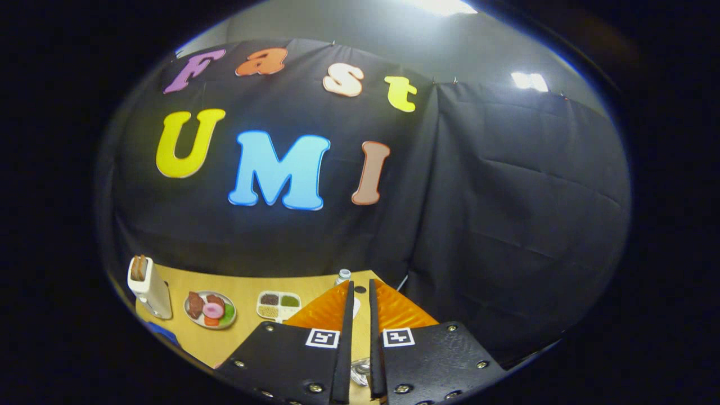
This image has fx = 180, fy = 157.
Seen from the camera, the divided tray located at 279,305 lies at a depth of 0.52 metres.
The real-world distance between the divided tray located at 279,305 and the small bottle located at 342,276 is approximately 0.27 metres.
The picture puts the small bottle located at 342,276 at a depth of 0.57 metres.
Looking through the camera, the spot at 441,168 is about 0.86 metres away.
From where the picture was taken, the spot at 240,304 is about 0.46 metres away.
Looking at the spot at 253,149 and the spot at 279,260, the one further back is the spot at 279,260.
